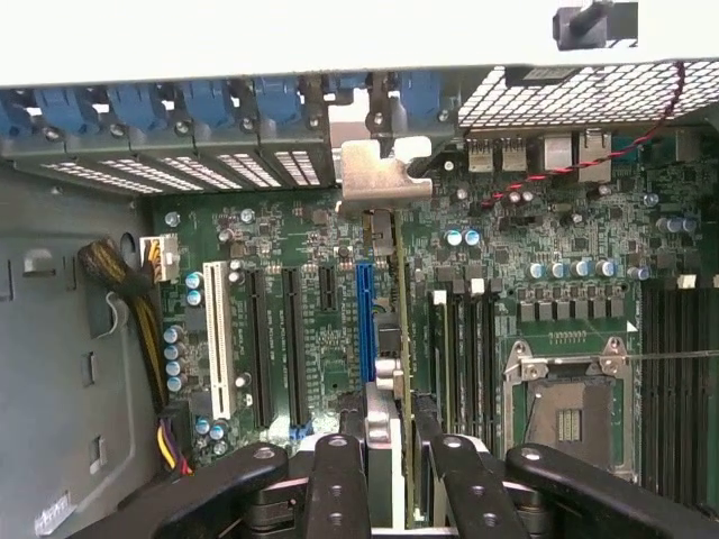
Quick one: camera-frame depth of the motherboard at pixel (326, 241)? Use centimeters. about 24.8 cm
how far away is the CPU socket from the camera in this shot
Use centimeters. about 25.7 cm
